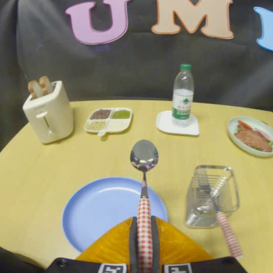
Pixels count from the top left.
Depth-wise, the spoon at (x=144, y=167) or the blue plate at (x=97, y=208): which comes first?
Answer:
The spoon, by the look of it.
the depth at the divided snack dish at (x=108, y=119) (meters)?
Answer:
Around 0.590 meters.
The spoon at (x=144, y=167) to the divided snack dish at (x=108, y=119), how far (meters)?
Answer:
Around 0.416 meters.
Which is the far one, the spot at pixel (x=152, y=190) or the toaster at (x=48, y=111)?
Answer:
That's the toaster at (x=48, y=111).
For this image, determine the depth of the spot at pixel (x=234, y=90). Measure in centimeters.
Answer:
I'd say 67.1 centimeters.
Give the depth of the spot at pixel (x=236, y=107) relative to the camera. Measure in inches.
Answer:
It's 26.8 inches away.
